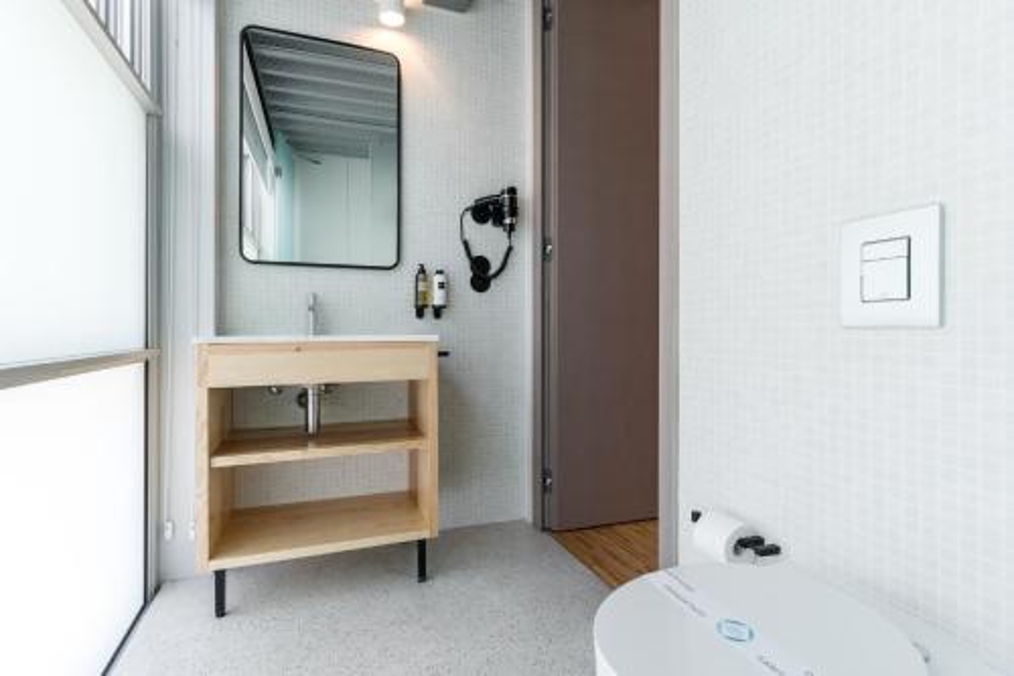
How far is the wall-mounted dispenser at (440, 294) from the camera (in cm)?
214.5
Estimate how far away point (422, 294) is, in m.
2.13
